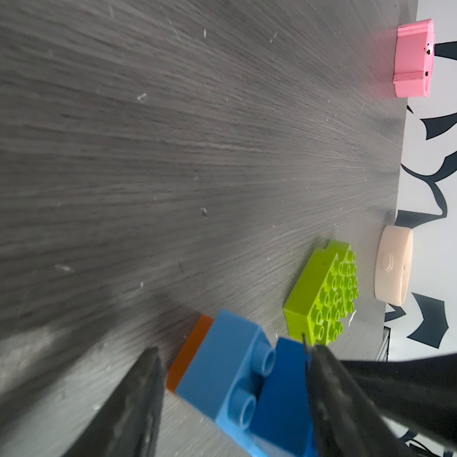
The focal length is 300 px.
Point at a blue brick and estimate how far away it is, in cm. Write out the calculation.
Position in the image: (220, 384)
Opposite edges: (216, 424), (275, 355)
Apparent span = √((275 - 216)² + (424 - 355)²) = 91 px
Physical span ≈ 2.7 cm
Depth = focal length · physical span / apparent span = 300 · 2.7 / 91 = 8.9 cm
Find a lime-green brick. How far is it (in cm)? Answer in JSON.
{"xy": [325, 292], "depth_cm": 21.5}
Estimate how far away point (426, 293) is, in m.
0.63
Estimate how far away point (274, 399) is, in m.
0.10
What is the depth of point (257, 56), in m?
0.15
